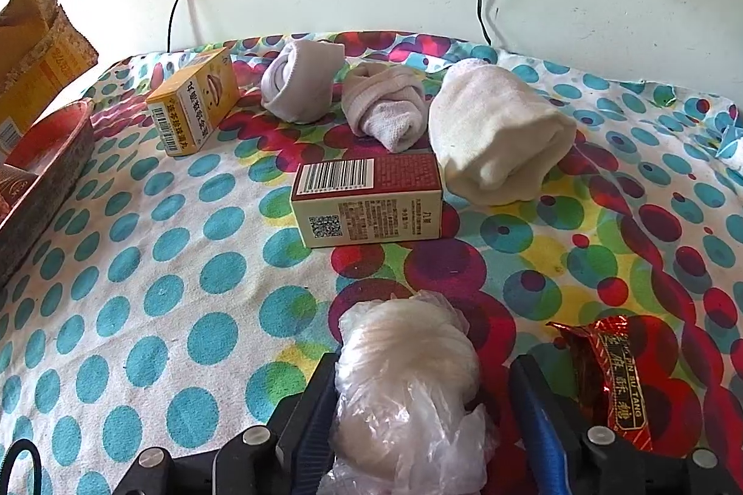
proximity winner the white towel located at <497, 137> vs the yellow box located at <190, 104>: The white towel.
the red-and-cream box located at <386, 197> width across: 3.6 cm.
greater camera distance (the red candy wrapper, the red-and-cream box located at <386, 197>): The red-and-cream box.
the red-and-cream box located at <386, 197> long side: 6.0 cm.
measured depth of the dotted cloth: 14.3 cm.
